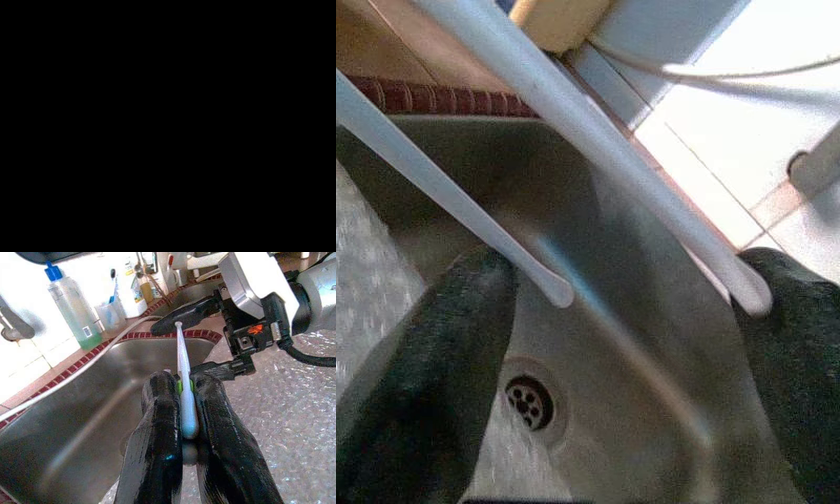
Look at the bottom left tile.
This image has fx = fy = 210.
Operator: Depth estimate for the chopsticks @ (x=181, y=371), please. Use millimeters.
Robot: 104 mm
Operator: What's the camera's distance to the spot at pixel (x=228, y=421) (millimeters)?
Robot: 66 mm
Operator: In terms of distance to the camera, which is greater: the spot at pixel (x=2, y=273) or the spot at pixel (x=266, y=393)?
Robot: the spot at pixel (x=2, y=273)
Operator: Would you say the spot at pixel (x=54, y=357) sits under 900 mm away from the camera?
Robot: yes
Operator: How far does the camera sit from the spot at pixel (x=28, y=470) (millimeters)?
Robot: 400 mm
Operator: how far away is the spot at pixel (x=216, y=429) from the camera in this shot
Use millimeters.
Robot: 64 mm
